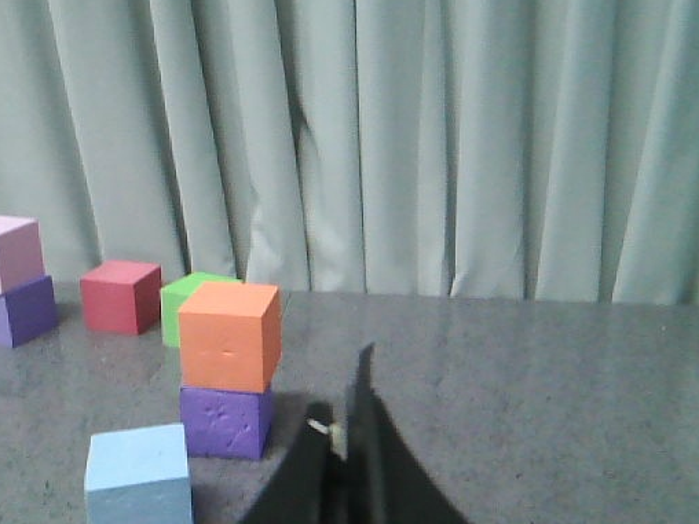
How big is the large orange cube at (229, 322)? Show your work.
Actual size ≈ 8.1 cm
Edges: (229, 282), (229, 389)
Size in pixels = 389 - 282 = 107 px
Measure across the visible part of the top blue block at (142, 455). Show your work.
Actual size ≈ 5.7 cm
Edges: (87, 463), (184, 450)
Size in pixels = √((184 - 87)² + (463 - 450)²) = 98 px
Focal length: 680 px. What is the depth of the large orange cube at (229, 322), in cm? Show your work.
Distance from the camera = focal length · actual size / size in pixels = 680 · 8.1 / 107 = 51.5 cm
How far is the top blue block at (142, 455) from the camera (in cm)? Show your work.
Distance from the camera = focal length · actual size / size in pixels = 680 · 5.7 / 98 = 39.6 cm
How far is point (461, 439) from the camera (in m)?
0.545
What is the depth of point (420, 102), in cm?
75.5
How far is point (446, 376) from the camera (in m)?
0.640
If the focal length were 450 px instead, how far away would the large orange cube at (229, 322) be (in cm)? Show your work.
Distance from the camera = focal length · actual size / size in pixels = 450 · 8.1 / 107 = 34.1 cm
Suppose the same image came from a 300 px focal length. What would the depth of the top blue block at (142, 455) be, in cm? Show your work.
Distance from the camera = focal length · actual size / size in pixels = 300 · 5.7 / 98 = 17.4 cm
